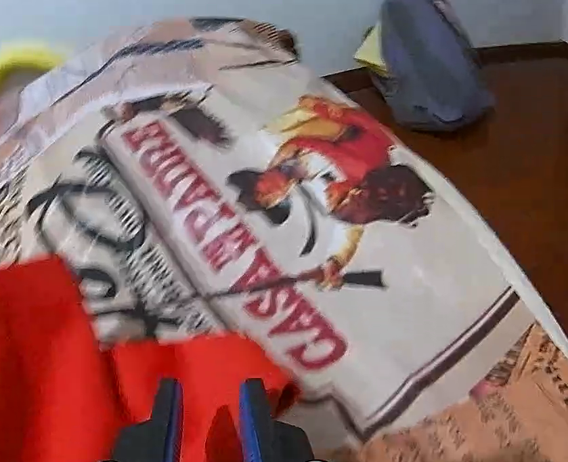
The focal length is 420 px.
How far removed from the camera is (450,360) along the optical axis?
218 millimetres

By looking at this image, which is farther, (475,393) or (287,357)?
(287,357)

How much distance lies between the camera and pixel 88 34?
1045 mm

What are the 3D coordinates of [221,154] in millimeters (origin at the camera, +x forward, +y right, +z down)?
(352, -52, -66)

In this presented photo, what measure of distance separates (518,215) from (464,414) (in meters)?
0.930

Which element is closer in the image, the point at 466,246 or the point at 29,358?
the point at 29,358

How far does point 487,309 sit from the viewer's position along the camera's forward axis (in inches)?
9.62

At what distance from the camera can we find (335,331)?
25.2 cm

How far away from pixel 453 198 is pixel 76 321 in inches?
11.80

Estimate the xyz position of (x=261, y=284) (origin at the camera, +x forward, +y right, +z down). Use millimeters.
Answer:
(287, -15, 37)

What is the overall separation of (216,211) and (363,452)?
0.689 feet

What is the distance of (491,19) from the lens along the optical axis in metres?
1.321

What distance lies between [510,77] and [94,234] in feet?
5.264

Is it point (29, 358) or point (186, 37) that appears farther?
point (186, 37)

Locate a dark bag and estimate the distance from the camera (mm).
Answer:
(428, 52), 1079 mm

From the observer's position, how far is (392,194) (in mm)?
328

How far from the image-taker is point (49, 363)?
15.5 cm

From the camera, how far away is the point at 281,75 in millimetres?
453
